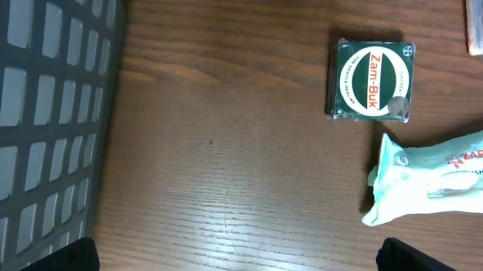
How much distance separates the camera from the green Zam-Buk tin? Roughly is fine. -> roughly 0.23 m
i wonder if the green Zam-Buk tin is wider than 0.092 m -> no
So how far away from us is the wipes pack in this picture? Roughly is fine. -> roughly 0.22 m
